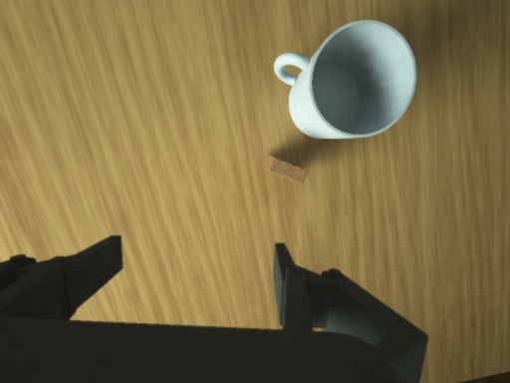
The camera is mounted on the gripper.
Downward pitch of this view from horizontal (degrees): 79 deg
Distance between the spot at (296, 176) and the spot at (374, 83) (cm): 13.2 cm
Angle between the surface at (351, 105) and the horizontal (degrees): 0 deg
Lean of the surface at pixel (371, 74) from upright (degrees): 1 deg
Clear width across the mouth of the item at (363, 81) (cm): 8.6 cm
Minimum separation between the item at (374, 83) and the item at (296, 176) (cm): 3.9 cm
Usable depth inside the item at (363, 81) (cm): 9.2 cm
